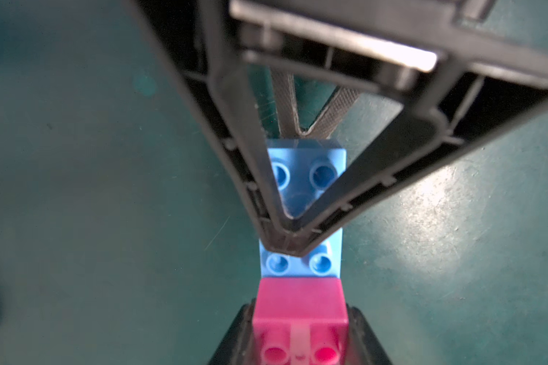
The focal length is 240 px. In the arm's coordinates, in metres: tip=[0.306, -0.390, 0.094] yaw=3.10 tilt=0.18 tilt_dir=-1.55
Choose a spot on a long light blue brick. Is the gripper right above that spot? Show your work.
Long light blue brick: pixel (299, 177)
Spot straight below the gripper: (303, 322)
Offset right in the image ≈ -0.001 m
Offset up in the image ≈ 0.053 m
Image right, in the arm's axes = (cos(yaw), sin(yaw)) = (cos(3.10), sin(3.10)) = (-0.999, 0.042)
Image up, in the arm's axes = (-sin(yaw), cos(yaw)) = (-0.042, -0.999)
Move = offset right * image right + offset up * image up = -0.001 * (-0.999, 0.042) + 0.053 * (-0.042, -0.999) = (-0.001, -0.053) m
Goal = tip + move = (0.306, -0.390) + (-0.001, -0.053) = (0.305, -0.443) m
Length of the move = sqrt((-0.001)^2 + (-0.053)^2) = 0.053 m
Lined up (within 0.02 m)? 0.053 >= 0.02, so no
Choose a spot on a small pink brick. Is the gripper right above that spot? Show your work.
Small pink brick: pixel (299, 298)
Spot straight below the gripper: (303, 322)
Offset right in the image ≈ -0.001 m
Offset up in the image ≈ 0.015 m
Image right, in the arm's axes = (cos(yaw), sin(yaw)) = (cos(3.10), sin(3.10)) = (-0.999, 0.042)
Image up, in the arm's axes = (-sin(yaw), cos(yaw)) = (-0.042, -0.999)
Move = offset right * image right + offset up * image up = -0.001 * (-0.999, 0.042) + 0.015 * (-0.042, -0.999) = (0.000, -0.015) m
Goal = tip + move = (0.306, -0.390) + (0.000, -0.015) = (0.306, -0.405) m
Length of the move = sqrt(0.000^2 + (-0.015)^2) = 0.015 m
Lined up (within 0.02 m)? 0.015 < 0.02, so yes
